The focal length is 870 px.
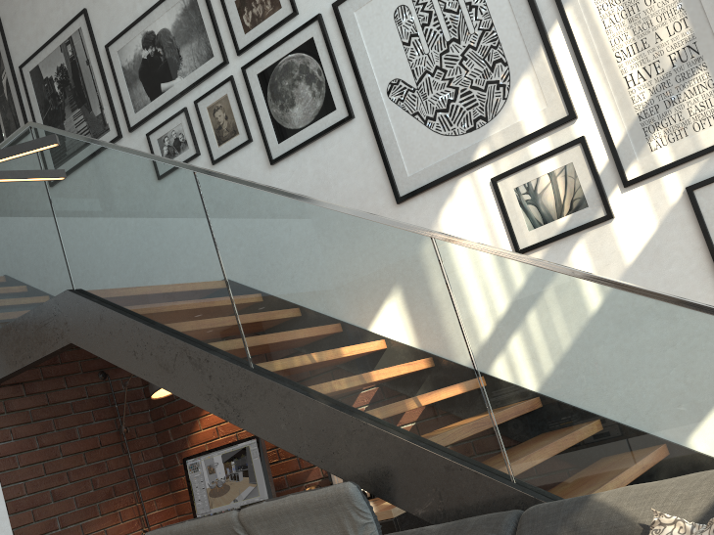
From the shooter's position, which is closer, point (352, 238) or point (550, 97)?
point (352, 238)

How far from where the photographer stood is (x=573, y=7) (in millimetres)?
4078

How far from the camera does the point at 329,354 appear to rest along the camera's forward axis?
11.6ft

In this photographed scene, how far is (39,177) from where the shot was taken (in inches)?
98.7

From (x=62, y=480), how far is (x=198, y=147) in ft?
7.35

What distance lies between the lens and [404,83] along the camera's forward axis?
182 inches

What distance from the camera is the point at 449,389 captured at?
322 centimetres

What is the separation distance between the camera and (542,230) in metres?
4.21

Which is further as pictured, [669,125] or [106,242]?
[106,242]

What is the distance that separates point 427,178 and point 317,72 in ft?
3.10

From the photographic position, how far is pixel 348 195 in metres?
4.87

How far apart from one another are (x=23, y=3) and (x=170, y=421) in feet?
11.0

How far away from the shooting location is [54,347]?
14.8 ft

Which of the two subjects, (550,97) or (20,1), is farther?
(20,1)

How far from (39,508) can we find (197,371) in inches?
73.3

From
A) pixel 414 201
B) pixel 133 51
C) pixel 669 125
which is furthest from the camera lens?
pixel 133 51

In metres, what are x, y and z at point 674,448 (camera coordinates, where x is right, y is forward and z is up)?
(1.00, 2.76, -0.57)

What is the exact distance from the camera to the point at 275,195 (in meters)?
3.66

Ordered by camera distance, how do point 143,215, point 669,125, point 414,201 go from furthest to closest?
point 414,201, point 143,215, point 669,125

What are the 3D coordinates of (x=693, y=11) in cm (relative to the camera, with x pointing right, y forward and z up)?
(142, 378, 108)

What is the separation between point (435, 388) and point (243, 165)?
8.27 feet

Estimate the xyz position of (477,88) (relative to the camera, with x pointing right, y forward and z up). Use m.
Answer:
(0.59, 4.37, 0.89)

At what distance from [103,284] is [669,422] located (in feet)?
9.13
